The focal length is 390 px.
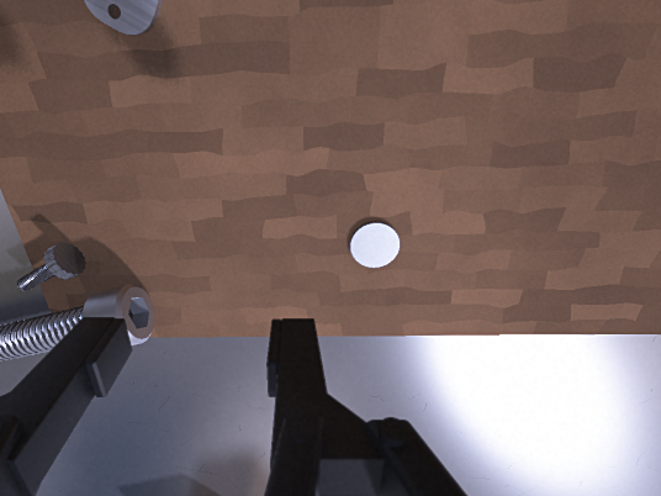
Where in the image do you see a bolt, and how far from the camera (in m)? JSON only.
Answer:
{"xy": [57, 263], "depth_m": 0.142}

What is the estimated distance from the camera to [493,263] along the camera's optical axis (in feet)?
0.520

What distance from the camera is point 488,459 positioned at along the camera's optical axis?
0.211 metres

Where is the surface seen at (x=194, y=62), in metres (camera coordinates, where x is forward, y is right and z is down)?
(0.126, -0.045, -0.061)

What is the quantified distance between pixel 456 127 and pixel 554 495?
0.719 feet

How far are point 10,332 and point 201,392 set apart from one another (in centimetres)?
8.6

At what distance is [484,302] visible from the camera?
0.167m

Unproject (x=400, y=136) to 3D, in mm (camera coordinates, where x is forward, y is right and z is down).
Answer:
(137, 24, -39)

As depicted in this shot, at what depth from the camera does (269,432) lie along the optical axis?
0.664 ft

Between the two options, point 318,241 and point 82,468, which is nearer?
point 318,241

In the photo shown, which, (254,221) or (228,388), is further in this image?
(228,388)

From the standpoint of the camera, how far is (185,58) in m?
0.125

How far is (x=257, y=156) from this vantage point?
139 mm

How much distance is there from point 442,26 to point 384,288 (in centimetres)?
9.5

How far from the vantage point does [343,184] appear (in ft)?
0.472

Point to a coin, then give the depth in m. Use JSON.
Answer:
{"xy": [374, 244], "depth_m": 0.152}

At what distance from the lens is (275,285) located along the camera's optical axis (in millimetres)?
162

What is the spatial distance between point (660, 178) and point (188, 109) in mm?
168
